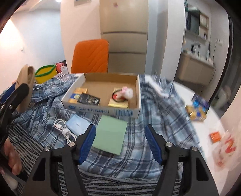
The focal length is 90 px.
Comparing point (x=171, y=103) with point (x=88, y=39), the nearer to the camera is point (x=171, y=103).
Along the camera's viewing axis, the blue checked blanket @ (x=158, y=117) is 24.5 centimetres out.
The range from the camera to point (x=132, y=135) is 21.6 centimetres.
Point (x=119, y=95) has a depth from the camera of 27.5 centimetres.
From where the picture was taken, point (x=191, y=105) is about 29.6 centimetres away.
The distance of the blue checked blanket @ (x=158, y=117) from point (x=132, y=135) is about 9.1 centimetres.
